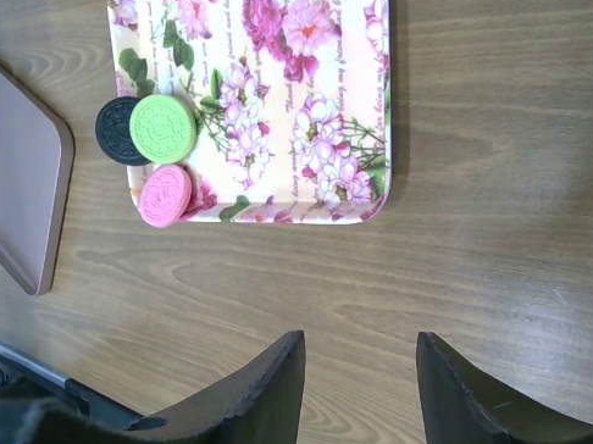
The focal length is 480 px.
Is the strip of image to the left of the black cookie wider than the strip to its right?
no

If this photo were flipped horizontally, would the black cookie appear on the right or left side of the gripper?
right

